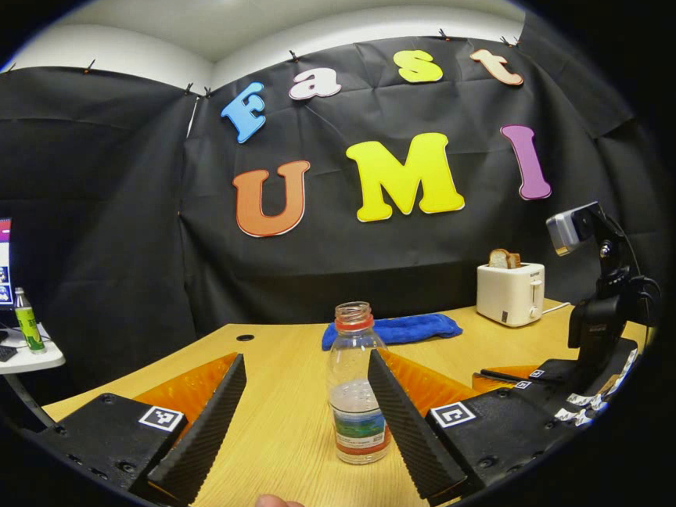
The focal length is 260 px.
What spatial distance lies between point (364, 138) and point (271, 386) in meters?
0.792

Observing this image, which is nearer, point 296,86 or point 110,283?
point 110,283

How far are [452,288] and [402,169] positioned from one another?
1.366 feet

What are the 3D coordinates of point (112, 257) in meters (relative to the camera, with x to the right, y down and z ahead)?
(-0.730, 0.016, 0.570)

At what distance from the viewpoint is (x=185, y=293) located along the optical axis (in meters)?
0.806

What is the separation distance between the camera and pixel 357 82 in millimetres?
761

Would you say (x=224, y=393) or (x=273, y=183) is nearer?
(x=224, y=393)

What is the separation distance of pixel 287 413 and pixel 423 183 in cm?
69.8

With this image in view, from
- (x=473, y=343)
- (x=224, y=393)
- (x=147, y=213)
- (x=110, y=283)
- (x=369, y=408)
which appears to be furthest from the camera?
(x=147, y=213)

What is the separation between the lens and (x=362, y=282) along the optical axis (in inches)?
27.35

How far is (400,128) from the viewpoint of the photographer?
0.697 m

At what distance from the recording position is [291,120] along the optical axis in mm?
825

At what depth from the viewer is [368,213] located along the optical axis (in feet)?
2.296

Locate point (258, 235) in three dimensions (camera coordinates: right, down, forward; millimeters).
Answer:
(-254, -65, 772)

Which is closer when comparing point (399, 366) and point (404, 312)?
point (399, 366)

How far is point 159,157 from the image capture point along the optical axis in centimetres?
77.2

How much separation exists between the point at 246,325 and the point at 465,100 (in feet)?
3.788

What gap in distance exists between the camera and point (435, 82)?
67.8 centimetres

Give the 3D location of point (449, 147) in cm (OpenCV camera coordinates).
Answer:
(35.6, -36.8, 66.0)

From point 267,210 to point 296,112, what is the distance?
1.568 ft

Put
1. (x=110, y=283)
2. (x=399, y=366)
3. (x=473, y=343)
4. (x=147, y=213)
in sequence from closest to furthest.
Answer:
(x=399, y=366), (x=473, y=343), (x=110, y=283), (x=147, y=213)

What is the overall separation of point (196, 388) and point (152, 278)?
0.843m

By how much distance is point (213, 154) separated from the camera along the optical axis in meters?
0.878
